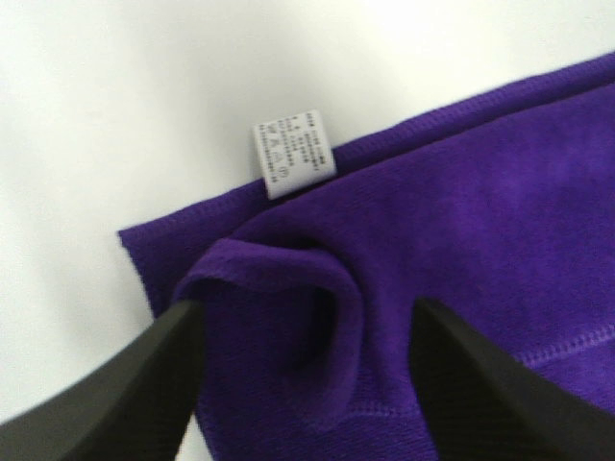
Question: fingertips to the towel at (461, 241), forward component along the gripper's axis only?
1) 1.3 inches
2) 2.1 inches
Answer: 2

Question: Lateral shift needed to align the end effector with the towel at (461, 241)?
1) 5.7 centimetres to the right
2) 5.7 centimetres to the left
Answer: 1

